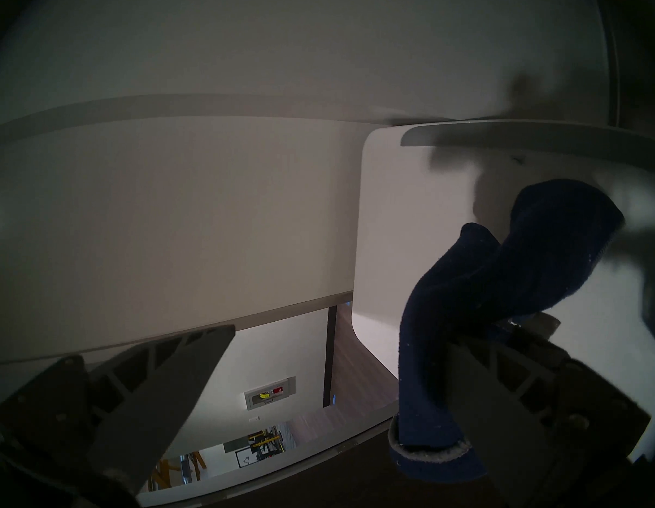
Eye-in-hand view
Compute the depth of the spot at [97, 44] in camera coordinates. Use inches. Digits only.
5.7
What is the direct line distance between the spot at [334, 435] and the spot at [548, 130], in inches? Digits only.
56.6
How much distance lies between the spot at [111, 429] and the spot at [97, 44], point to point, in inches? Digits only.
10.2
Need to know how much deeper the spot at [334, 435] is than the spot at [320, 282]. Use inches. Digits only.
20.9
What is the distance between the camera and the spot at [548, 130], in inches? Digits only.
9.2
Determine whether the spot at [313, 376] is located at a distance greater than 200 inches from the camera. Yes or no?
No
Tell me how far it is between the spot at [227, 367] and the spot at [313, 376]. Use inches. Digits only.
43.4
